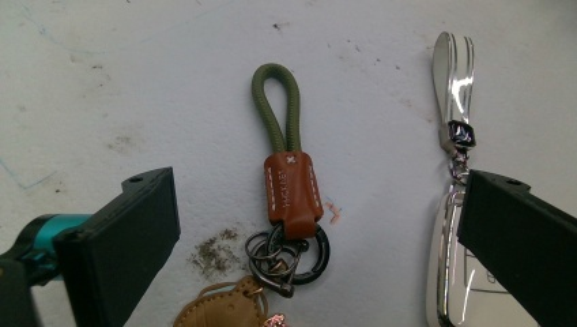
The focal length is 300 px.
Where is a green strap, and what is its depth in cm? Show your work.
Pixel: (271, 71)
Edge pixels: (256, 108), (299, 107)
Size in the image = sqrt((299 - 256)^2 + (108 - 107)^2) = 43 px
Actual size: about 2.3 cm
Distance = focal length * actual size / size in the image = 300 * 2.3 / 43 = 16.0 cm
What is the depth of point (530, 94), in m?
0.209
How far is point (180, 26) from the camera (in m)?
0.191
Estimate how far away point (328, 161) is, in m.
0.156
